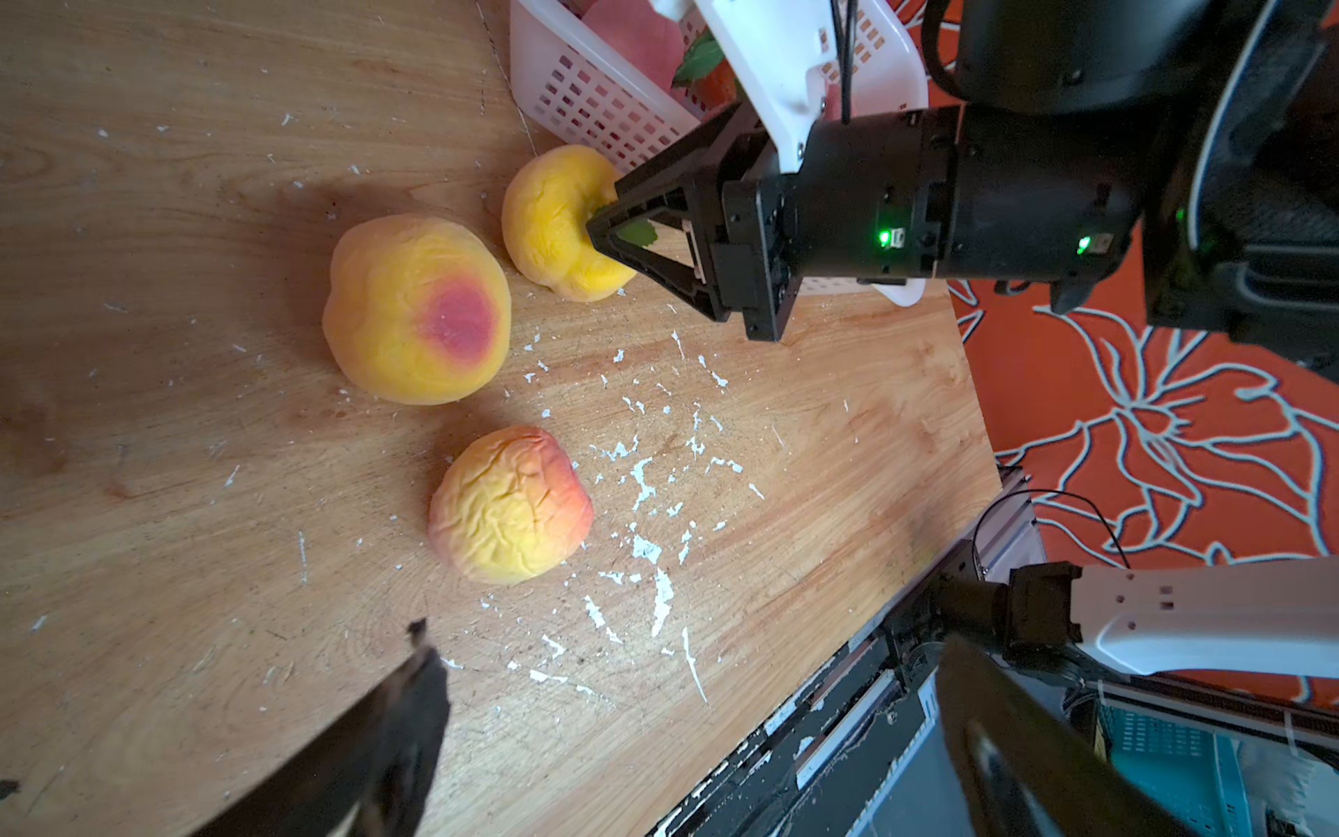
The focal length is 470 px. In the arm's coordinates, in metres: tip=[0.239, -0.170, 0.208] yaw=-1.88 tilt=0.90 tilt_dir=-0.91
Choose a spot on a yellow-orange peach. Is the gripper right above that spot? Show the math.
Yellow-orange peach: pixel (560, 187)
Spot straight below the gripper: (466, 582)
Gap right in the image ~ 0.014 m
Gap up in the image ~ 0.185 m
Image right, in the arm's axes = (cos(yaw), sin(yaw)) = (cos(-1.88), sin(-1.88)) = (-0.304, -0.953)
Image up, in the arm's axes = (-sin(yaw), cos(yaw)) = (0.953, -0.304)
Move = gap right * image right + gap up * image up = 0.014 * (-0.304, -0.953) + 0.185 * (0.953, -0.304) = (0.172, -0.070) m
Goal = tip + move = (0.239, -0.170) + (0.172, -0.070) = (0.411, -0.240) m
Length of the move = sqrt(0.172**2 + (-0.070)**2) = 0.186 m
Lined up (within 0.02 m)? 0.186 >= 0.02, so no
